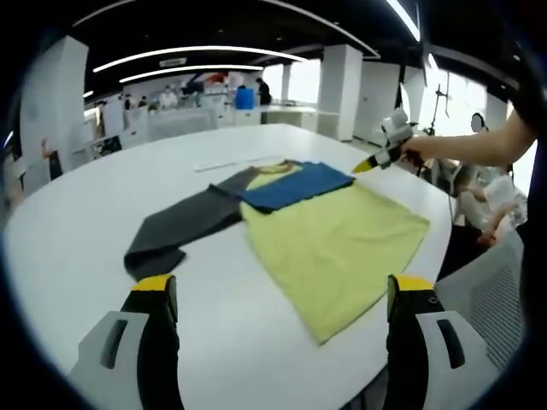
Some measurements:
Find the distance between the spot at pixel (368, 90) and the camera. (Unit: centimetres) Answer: 391.7 cm or so.
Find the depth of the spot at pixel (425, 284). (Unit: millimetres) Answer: I'd estimate 76 mm.
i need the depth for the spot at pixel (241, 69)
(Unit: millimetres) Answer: Close to 5309 mm.
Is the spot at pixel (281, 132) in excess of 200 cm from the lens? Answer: No.
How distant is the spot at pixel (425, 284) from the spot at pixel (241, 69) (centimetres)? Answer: 733.7 cm
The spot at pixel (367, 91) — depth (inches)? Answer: I'd say 156.2 in.
